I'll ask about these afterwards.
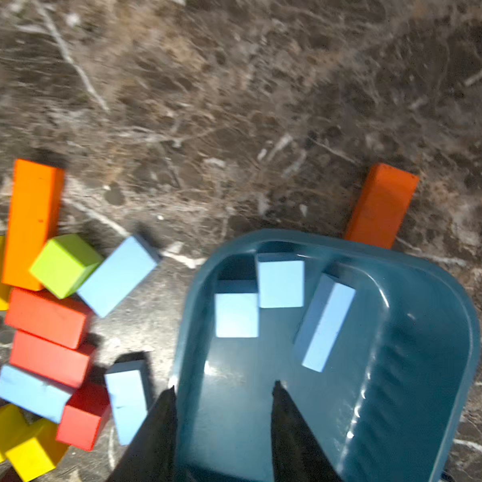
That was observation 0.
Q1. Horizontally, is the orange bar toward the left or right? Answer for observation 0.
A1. left

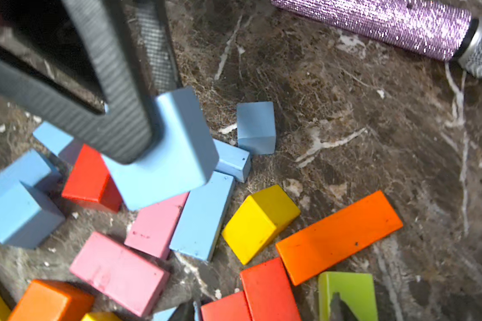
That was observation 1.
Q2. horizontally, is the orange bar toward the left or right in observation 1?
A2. right

